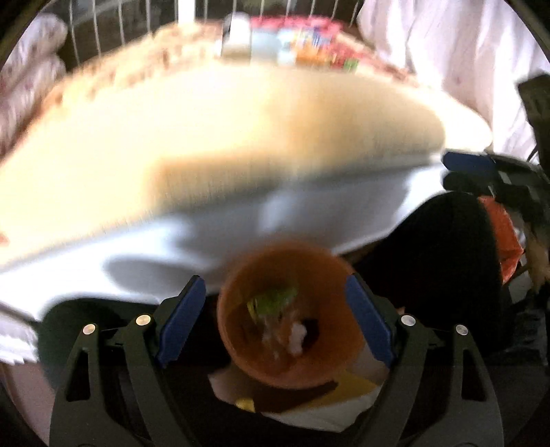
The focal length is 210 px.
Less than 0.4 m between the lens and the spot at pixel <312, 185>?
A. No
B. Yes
B
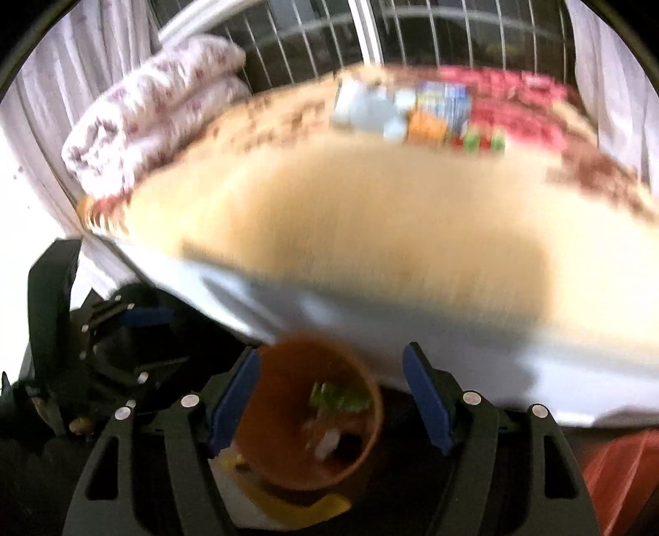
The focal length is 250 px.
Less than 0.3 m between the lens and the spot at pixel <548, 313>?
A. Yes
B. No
A
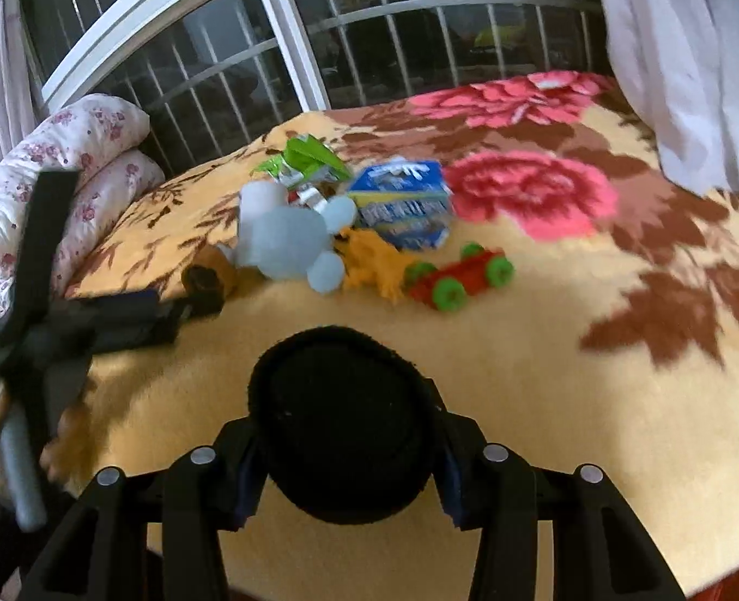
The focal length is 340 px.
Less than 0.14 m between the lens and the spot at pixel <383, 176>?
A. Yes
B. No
B
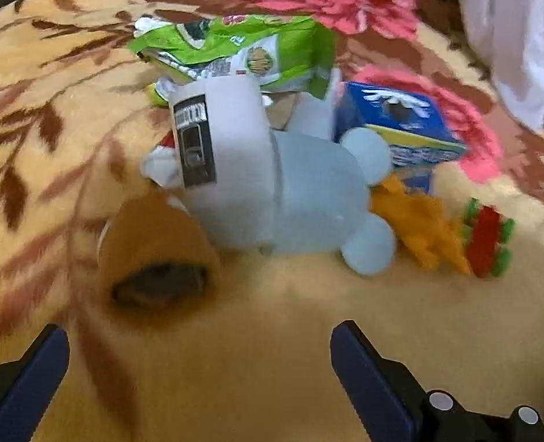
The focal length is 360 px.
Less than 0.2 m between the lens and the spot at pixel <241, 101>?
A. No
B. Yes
B
